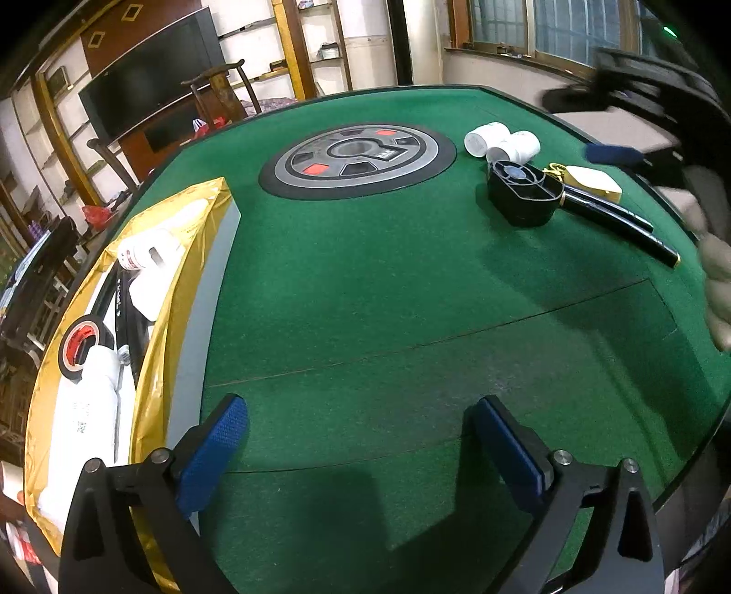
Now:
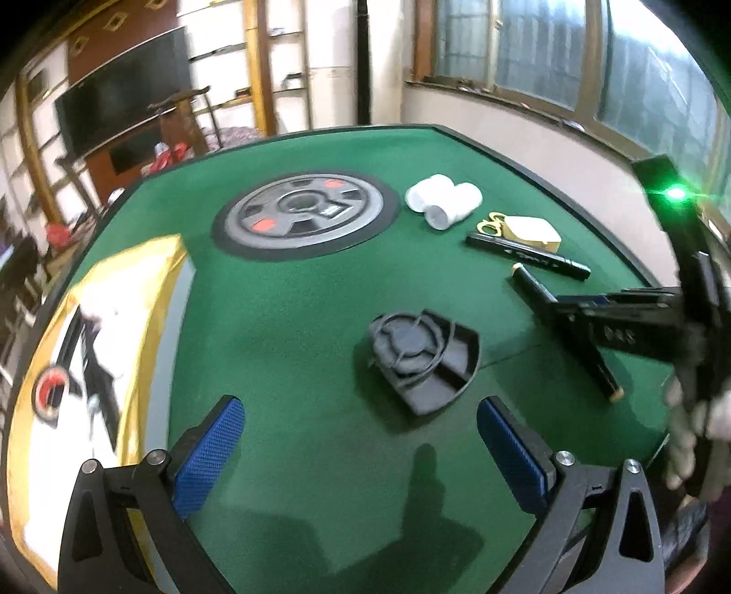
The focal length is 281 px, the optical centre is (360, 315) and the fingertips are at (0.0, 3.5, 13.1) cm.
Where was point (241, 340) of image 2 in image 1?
[289, 273]
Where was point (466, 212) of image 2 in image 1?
[527, 157]
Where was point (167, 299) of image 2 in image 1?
[211, 237]
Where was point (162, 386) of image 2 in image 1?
[203, 320]
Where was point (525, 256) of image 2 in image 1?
[589, 203]
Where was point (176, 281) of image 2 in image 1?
[220, 222]
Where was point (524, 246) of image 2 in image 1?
[587, 193]
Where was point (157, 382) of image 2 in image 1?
[194, 319]
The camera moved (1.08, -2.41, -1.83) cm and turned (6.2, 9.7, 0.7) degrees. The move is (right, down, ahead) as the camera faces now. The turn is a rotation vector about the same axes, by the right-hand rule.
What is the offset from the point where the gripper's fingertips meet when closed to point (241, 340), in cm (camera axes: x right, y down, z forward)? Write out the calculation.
Same point in image 1: (289, 273)
Lens distortion: small
With the camera's turn undone = (289, 273) rotated by (-6.2, -9.7, -0.7) degrees = (236, 303)
Shift in y = 303 - 340 = -37 px
Pixels from centre = 303 - 315 = -12 px
Depth = (focal length * move down - pixels from centre * move ahead) / shift = (281 * (-2.41) - (-12) * (-1.83)) / (-37) = (-677.21 - 21.96) / (-37) = -699.17 / (-37) = 18.9 cm
Right of the camera ≈ -8.6 cm
Down from the camera ≈ 1.8 cm
From the fingertips = (right, down, depth) - fingertips = (-8.6, 1.8, 18.9) - (0.0, 3.5, 13.1) = (-8.6, -1.7, 5.8) cm
Is that point where the fingertips would close? no
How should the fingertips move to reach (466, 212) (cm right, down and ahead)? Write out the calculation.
Same point in image 1: (527, 157)
Lens distortion: too large to triangulate
Estimated depth ≈ 27.3 cm
Right of the camera ≈ 11.4 cm
Down from the camera ≈ -11.1 cm
From the fingertips = (right, down, depth) - fingertips = (11.4, -11.1, 27.3) - (0.0, 3.5, 13.1) = (11.4, -14.6, 14.2) cm
Is that point where the fingertips would close? no
